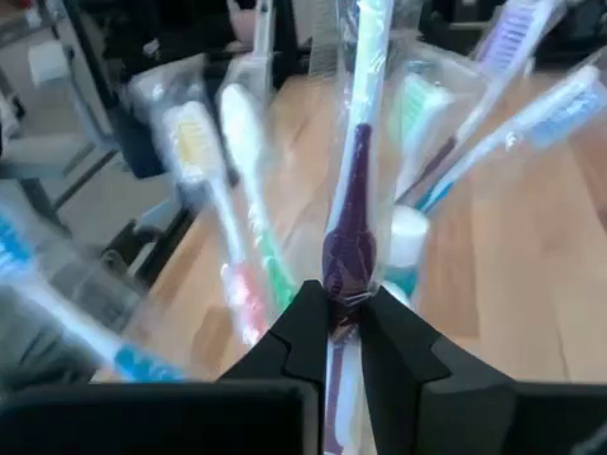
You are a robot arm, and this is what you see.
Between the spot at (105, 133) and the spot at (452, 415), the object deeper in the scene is the spot at (105, 133).
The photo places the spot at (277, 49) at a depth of 0.56 m.
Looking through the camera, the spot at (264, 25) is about 0.52 m away.
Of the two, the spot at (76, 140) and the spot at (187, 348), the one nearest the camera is the spot at (187, 348).
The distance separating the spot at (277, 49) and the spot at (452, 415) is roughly 0.58 m.
